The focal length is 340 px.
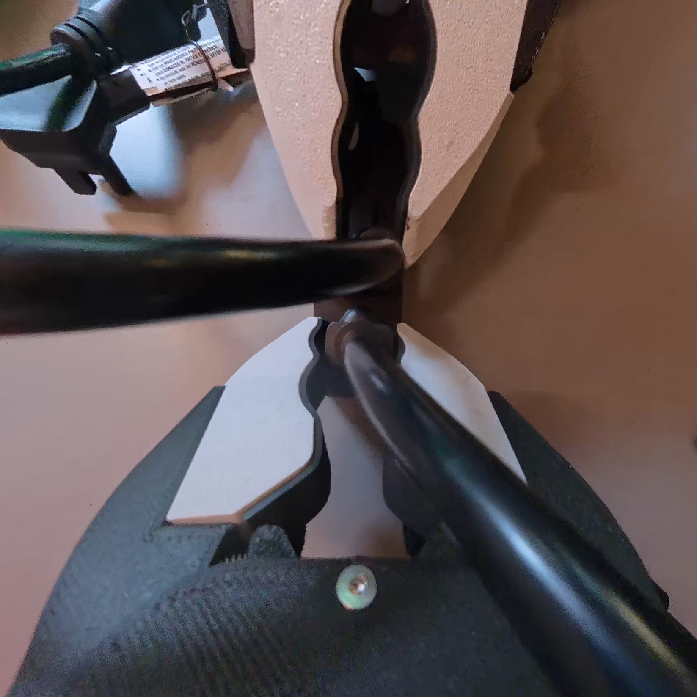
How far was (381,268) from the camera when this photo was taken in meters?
0.068

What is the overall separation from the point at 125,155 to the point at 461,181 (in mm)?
167

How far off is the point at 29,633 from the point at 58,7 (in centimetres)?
30.1

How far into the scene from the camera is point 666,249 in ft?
0.575

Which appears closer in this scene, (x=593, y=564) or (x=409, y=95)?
(x=593, y=564)

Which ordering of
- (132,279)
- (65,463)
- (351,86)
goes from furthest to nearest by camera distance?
(65,463), (351,86), (132,279)

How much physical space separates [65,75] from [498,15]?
0.152 meters

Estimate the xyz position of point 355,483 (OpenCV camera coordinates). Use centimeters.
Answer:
(0.4, 6.8, 16.8)

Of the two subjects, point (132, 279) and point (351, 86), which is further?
point (351, 86)

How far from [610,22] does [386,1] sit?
155mm

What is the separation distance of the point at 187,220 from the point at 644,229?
23.6 centimetres

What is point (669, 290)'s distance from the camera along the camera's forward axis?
0.572 feet

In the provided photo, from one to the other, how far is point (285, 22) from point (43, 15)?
181 millimetres

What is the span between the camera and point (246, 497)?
66 mm

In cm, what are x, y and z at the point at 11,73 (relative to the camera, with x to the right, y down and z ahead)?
(-11.1, -9.0, 11.8)

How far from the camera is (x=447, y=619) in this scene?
0.045m

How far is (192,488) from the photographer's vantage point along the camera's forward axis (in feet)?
0.224

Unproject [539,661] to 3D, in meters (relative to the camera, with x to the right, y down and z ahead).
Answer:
(0.024, 0.040, 0.042)

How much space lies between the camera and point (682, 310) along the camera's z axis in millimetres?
174

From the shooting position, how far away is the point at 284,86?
0.299 ft

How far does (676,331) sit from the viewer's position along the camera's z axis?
0.173 meters

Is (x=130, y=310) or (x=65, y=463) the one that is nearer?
(x=130, y=310)

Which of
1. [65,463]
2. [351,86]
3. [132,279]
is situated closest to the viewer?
[132,279]
